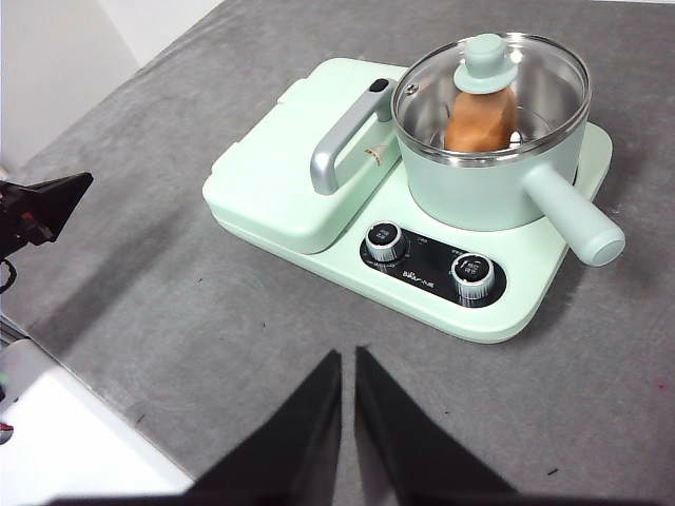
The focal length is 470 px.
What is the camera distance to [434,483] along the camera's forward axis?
68 mm

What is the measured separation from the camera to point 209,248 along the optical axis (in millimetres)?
574

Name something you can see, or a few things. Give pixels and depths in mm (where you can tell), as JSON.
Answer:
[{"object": "orange-brown potato", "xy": [482, 118], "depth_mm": 389}, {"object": "steamer", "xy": [487, 182], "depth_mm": 370}, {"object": "glass lid", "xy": [493, 97]}]

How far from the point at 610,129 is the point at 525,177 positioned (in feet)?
0.778

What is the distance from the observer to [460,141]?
390 millimetres

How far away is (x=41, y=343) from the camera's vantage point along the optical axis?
54.8cm

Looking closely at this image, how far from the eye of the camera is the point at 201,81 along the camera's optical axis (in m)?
0.820

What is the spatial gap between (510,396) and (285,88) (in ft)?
1.856

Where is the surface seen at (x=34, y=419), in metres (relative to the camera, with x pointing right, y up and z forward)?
(-0.319, -0.172, 0.487)

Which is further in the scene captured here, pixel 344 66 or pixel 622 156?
pixel 344 66

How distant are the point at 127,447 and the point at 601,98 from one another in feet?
2.057

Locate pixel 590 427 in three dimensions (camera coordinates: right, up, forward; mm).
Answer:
(182, -132, 357)

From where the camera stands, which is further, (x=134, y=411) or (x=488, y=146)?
(x=134, y=411)

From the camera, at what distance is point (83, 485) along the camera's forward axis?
430mm

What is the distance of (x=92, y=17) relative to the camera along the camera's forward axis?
1.380 metres

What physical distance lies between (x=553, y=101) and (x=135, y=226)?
51.6 cm

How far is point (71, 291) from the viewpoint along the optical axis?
0.588m

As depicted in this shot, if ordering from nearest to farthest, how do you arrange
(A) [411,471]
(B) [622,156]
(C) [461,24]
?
(A) [411,471], (B) [622,156], (C) [461,24]
